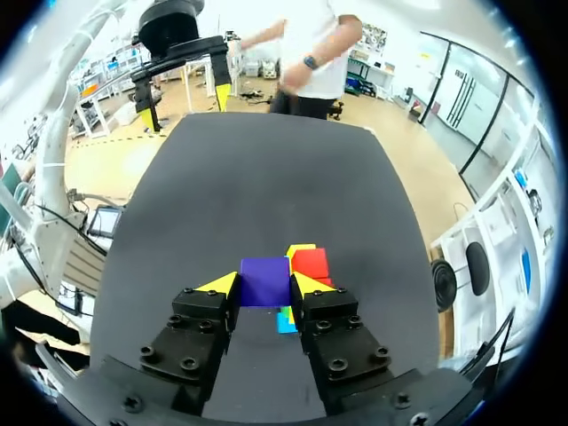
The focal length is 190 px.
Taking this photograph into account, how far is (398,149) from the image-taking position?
1946 millimetres

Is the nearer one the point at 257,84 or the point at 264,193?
the point at 264,193

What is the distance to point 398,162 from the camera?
1.769m

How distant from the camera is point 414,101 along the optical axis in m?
2.908

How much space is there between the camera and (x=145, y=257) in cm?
26.8

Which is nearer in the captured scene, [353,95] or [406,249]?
[406,249]

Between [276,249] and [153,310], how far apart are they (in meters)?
0.232

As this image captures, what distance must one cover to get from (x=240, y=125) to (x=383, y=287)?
0.537 m

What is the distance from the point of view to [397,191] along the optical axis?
0.410 meters

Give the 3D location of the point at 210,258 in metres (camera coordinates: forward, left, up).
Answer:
(0.284, 0.099, -0.084)

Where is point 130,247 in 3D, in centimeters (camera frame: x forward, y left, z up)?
(27.4, 26.4, -7.6)

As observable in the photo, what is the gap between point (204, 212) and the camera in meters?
0.334

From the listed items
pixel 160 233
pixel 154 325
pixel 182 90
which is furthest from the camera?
pixel 182 90

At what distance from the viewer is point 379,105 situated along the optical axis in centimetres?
288.1

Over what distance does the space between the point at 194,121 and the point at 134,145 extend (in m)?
1.779

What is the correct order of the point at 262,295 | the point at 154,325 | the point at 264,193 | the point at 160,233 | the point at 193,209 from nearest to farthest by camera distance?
the point at 262,295 → the point at 154,325 → the point at 160,233 → the point at 193,209 → the point at 264,193

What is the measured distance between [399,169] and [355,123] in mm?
883

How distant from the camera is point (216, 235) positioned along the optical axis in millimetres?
310

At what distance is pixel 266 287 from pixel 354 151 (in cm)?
50.0

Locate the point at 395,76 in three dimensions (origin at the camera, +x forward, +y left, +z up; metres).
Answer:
(2.828, -2.857, 3.012)

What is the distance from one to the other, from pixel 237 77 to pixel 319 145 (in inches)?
110.45

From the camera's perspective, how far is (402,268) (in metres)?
0.290

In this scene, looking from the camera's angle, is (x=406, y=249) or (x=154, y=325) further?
(x=406, y=249)
